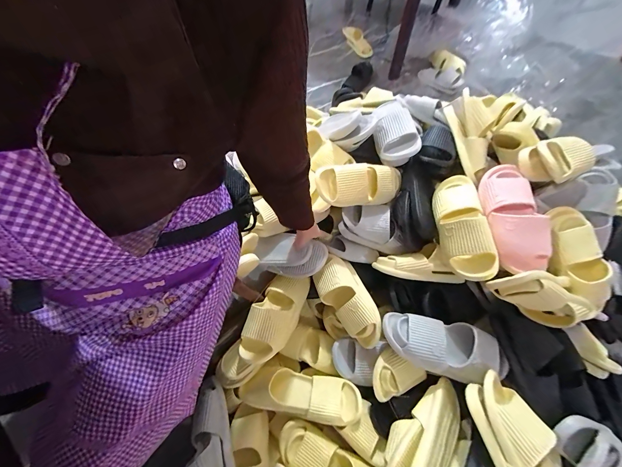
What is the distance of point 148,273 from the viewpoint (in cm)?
33.5

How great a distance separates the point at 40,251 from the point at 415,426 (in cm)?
70.2

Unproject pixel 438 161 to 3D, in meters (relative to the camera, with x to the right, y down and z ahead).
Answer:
(0.358, -0.201, 0.744)

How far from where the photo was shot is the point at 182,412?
48.0cm

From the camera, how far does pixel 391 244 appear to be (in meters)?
0.760

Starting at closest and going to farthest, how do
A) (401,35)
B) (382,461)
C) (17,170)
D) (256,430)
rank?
(17,170) < (382,461) < (256,430) < (401,35)

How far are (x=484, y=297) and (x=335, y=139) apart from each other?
0.593m

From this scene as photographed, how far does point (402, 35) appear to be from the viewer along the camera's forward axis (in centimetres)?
145.9

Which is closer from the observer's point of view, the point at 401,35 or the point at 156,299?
the point at 156,299

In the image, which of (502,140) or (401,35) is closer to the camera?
(502,140)

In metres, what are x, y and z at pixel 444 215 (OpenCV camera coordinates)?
(0.339, -0.045, 0.673)

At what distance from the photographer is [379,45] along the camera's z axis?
6.215 ft

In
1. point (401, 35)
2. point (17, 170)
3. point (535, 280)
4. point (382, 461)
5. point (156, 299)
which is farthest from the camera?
point (401, 35)

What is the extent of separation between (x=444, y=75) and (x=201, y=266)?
187.2 cm

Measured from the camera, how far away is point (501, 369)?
23.72 inches

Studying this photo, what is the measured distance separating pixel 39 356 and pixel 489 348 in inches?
34.94

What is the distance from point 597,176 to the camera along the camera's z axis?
31.04 inches

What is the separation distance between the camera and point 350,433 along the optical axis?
0.636 metres

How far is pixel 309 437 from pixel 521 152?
90.1 cm

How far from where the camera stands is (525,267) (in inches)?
22.98

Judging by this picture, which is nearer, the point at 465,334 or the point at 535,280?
the point at 535,280

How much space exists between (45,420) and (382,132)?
0.935m

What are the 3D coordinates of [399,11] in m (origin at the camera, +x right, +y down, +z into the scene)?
(0.696, -1.744, 2.084)
